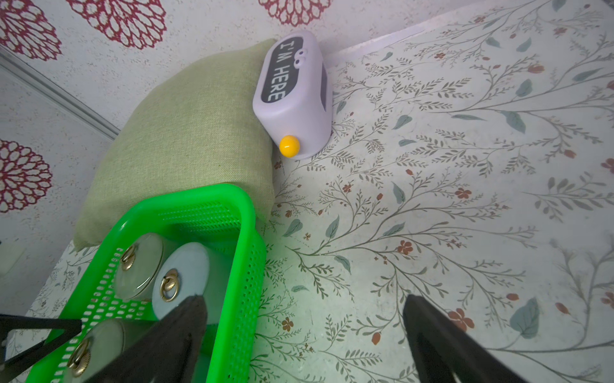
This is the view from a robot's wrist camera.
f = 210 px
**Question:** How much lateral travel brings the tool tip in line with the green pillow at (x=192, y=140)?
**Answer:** left by 169 mm

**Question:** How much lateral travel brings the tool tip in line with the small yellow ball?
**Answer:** left by 25 mm

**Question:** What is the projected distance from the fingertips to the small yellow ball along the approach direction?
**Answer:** approx. 242 mm

